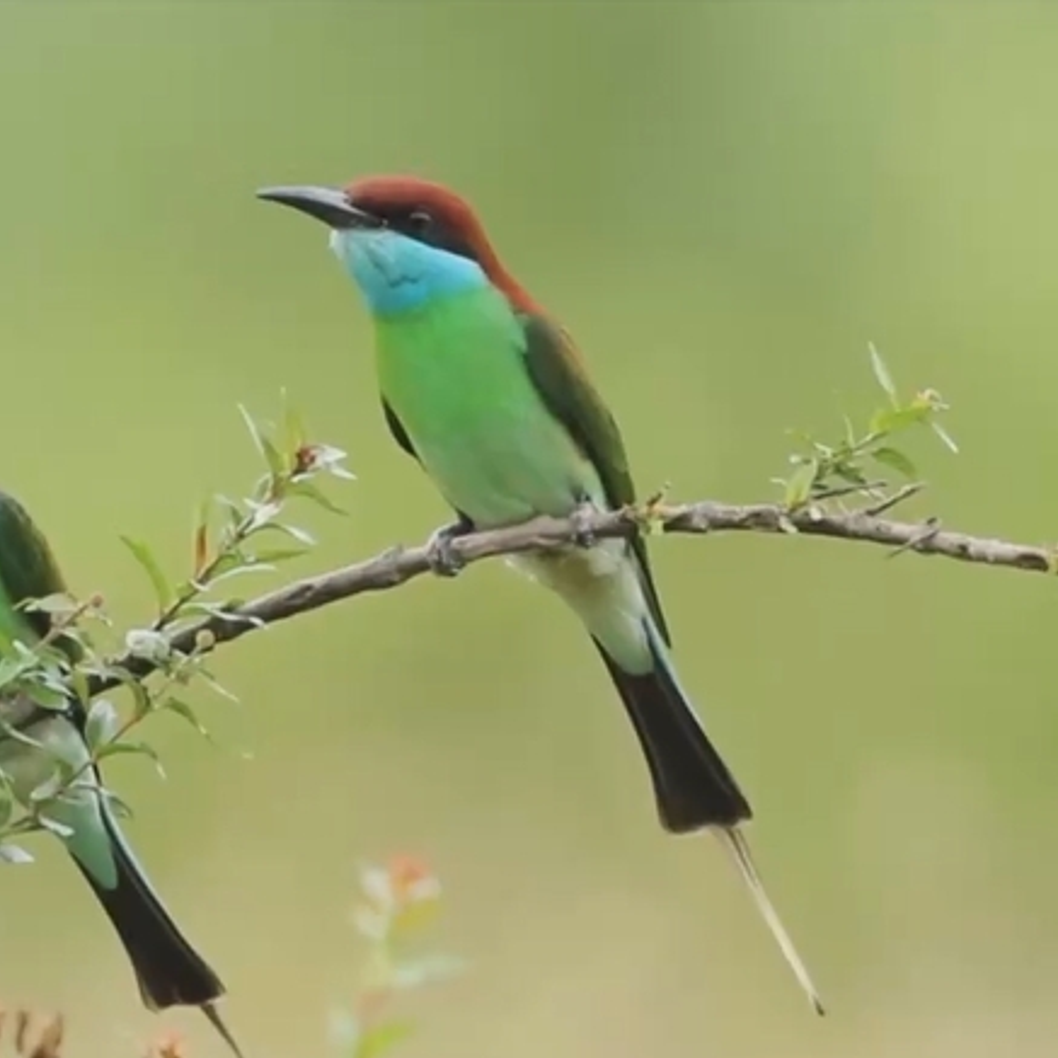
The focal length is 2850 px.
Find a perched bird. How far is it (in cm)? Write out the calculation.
Position in the image: (521, 461)
Edges: (369, 177), (819, 1005)
Apparent size = sqrt((819 - 369)**2 + (1005 - 177)**2) = 942 px
Real size ~ 25.1 cm
Distance = focal length * real size / apparent size = 2850 * 25.1 / 942 = 75.9 cm
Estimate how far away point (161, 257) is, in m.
0.796
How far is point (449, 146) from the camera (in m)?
0.788
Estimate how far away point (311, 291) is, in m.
0.789
